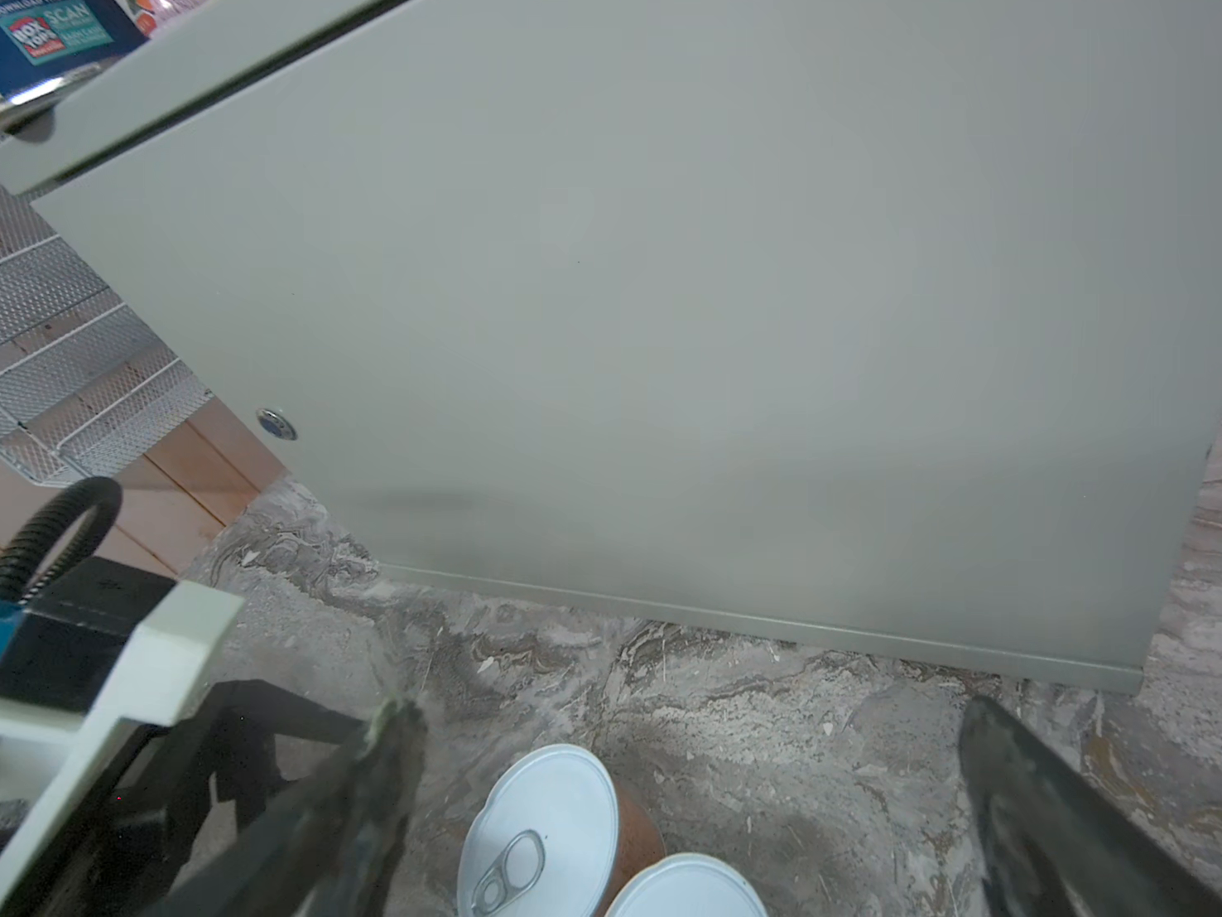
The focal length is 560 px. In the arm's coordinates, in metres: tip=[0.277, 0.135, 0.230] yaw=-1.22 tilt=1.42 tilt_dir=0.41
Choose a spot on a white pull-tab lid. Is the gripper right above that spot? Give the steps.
White pull-tab lid: pixel (541, 836)
Where the gripper would land: below the picture
Error right in the picture ≈ -0.119 m
Error up in the picture ≈ 0.047 m
Picture right, in the arm's axes = (cos(yaw), sin(yaw)) = (cos(-1.22), sin(-1.22)) = (0.344, -0.939)
Picture up, in the arm's axes = (-sin(yaw), cos(yaw)) = (0.939, 0.344)
Move = error right × picture right + error up × picture up = -0.119 × (0.344, -0.939) + 0.047 × (0.939, 0.344) = (0.003, 0.128) m
Goal = tip + move = (0.277, 0.135) + (0.003, 0.128) = (0.280, 0.263) m
Distance to move = √(0.003² + 0.128²) = 0.128 m
Lined up (within 0.02 m)? 0.128 ≥ 0.02, so no
